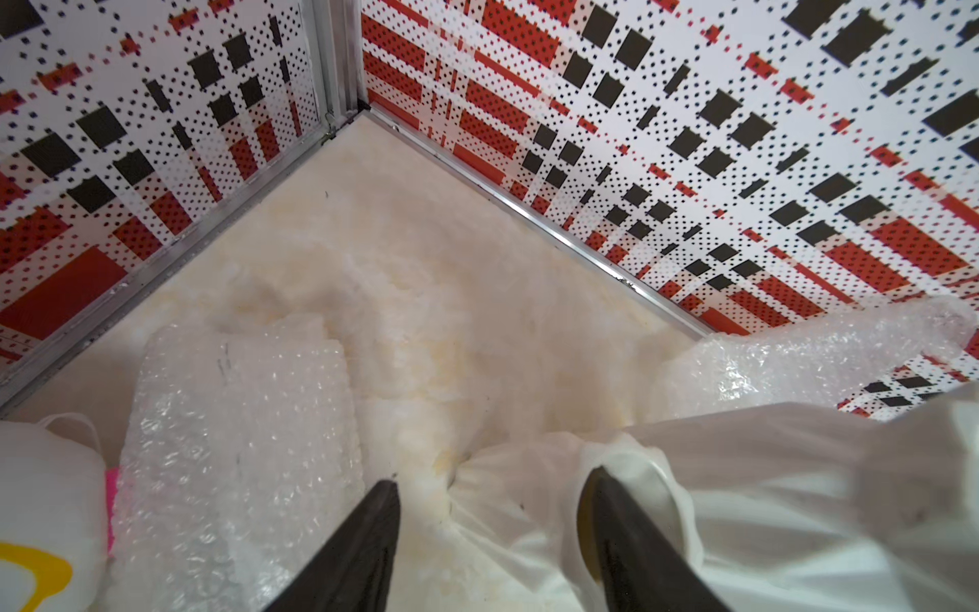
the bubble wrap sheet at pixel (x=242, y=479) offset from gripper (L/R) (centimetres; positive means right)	-11
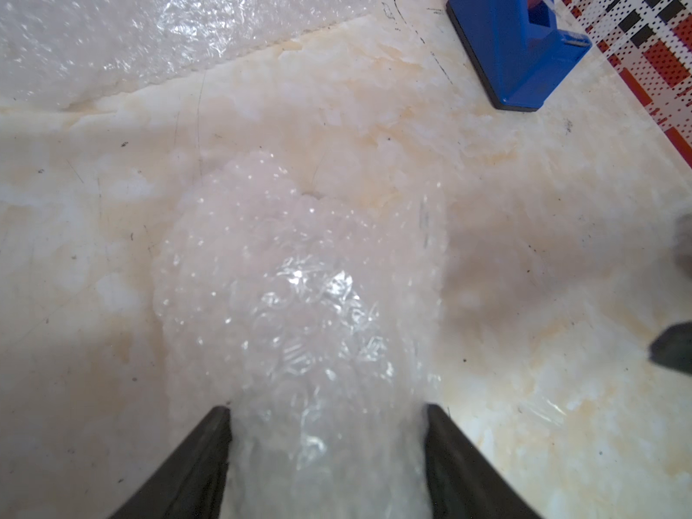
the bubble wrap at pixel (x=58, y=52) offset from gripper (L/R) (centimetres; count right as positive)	-12
